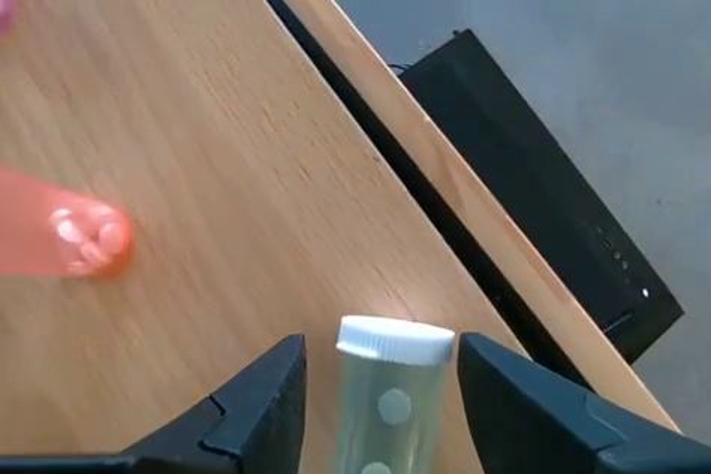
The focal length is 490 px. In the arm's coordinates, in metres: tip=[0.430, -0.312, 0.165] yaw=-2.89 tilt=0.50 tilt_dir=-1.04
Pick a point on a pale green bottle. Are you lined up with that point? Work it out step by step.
Pale green bottle: at (383, 447)
Spot straight below the gripper: (392, 353)
Gap right in the picture ≈ -0.003 m
Gap up in the picture ≈ -0.023 m
Picture right, in the arm's axes = (cos(yaw), sin(yaw)) = (cos(-2.89), sin(-2.89)) = (-0.969, -0.249)
Picture up, in the arm's axes = (-sin(yaw), cos(yaw)) = (0.249, -0.969)
Move = gap right × picture right + gap up × picture up = -0.003 × (-0.969, -0.249) + (-0.023) × (0.249, -0.969) = (-0.003, 0.023) m
Target = tip + move = (0.430, -0.312) + (-0.003, 0.023) = (0.427, -0.289) m
Distance to move = √((-0.003)² + 0.023²) = 0.023 m
Lined up (within 0.02 m)? 0.023 ≥ 0.02, so no
